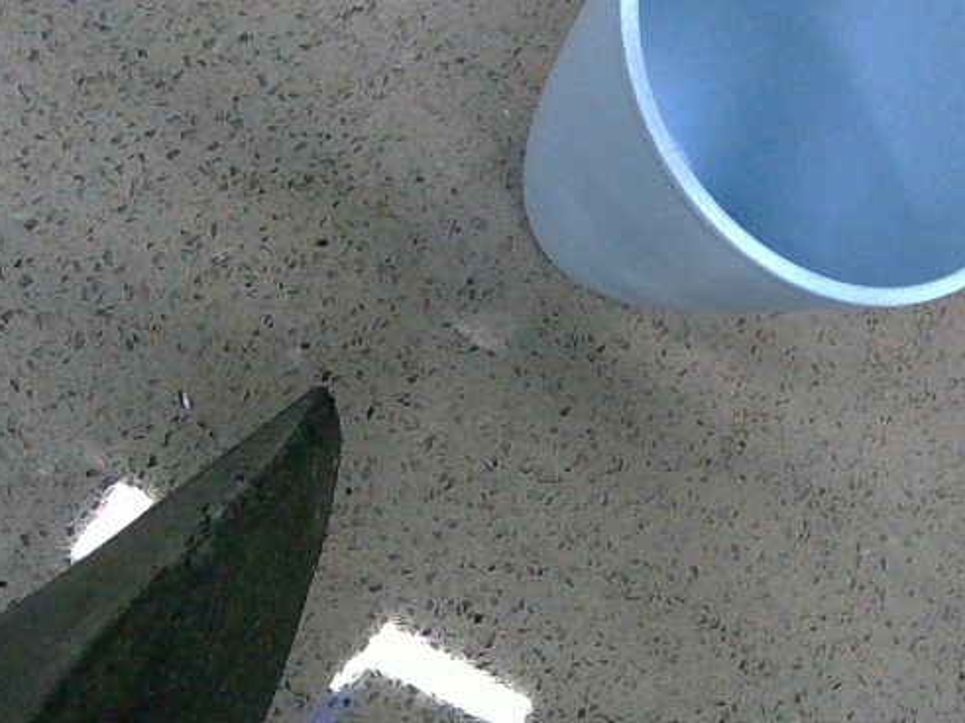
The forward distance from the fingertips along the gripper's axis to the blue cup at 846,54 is 8.9 cm.
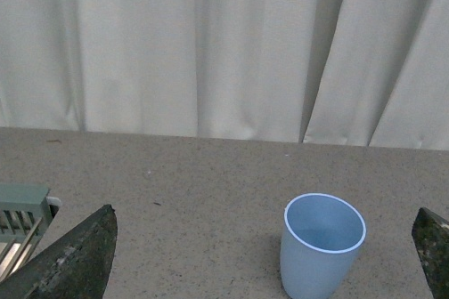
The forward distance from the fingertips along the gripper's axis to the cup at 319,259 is 15.2 cm.
